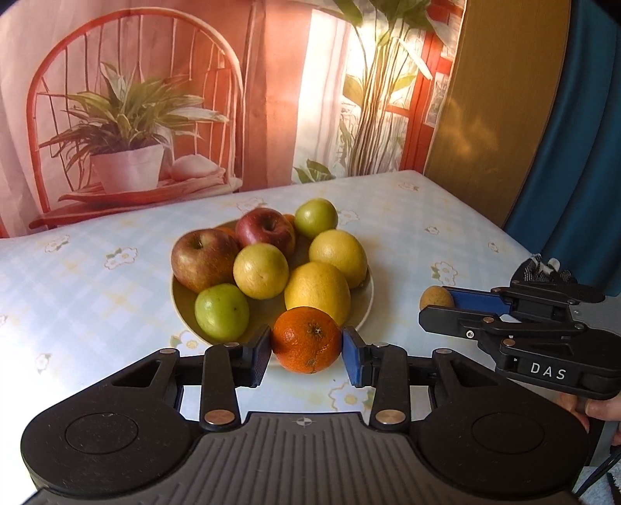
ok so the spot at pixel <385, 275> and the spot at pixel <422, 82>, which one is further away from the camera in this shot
the spot at pixel <422, 82>
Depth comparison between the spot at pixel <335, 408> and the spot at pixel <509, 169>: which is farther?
the spot at pixel <509, 169>
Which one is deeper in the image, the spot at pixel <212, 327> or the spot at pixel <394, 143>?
the spot at pixel <394, 143>
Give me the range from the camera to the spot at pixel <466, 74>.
approximately 524 mm
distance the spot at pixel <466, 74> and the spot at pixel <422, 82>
approximately 135 mm
